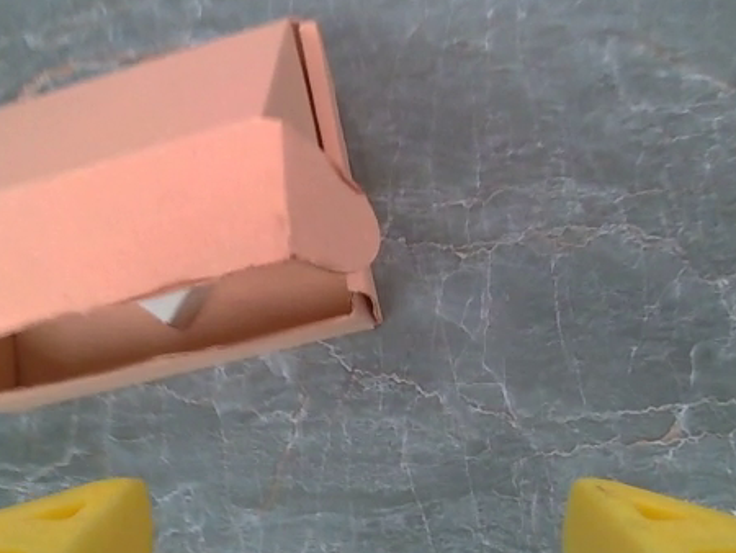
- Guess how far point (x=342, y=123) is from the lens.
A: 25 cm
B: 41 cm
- A
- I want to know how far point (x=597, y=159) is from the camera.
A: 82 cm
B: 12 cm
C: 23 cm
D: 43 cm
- C
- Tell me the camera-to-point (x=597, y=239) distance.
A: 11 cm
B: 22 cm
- B
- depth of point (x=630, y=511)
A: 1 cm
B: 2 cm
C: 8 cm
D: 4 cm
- C
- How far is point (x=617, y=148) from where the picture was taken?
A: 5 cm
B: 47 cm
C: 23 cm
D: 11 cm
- C
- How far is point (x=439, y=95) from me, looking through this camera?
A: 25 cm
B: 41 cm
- A
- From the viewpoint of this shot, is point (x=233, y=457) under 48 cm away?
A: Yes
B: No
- A
